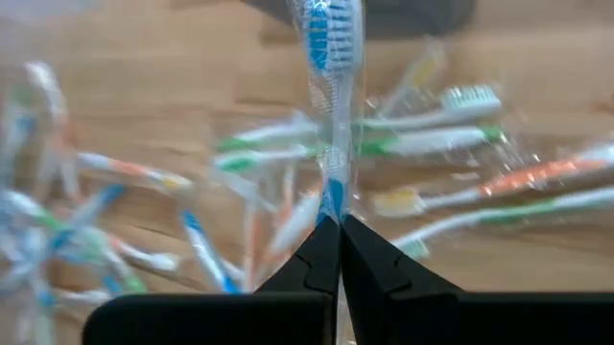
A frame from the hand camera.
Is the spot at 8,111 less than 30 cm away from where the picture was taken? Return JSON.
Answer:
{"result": false}
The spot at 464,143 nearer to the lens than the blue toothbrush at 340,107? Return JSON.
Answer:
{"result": false}
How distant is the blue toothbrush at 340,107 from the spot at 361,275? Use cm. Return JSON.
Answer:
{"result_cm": 5.6}
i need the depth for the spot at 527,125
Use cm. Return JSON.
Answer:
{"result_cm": 18.3}
